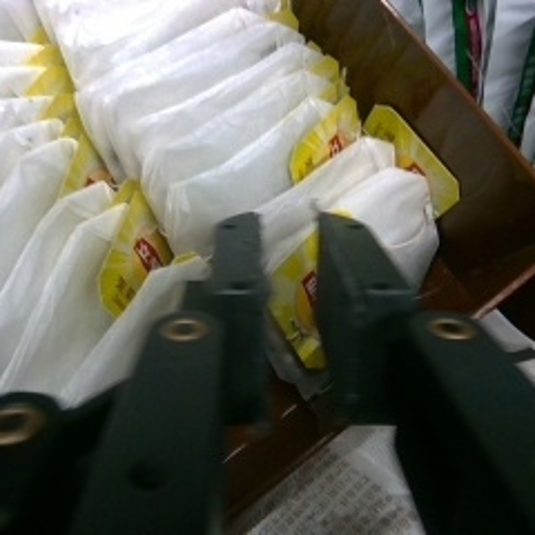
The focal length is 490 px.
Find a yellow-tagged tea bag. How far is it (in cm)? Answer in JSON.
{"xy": [141, 253], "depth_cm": 10.8}
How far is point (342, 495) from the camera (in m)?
0.09
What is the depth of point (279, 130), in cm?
11.2
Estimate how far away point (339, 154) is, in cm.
11.6
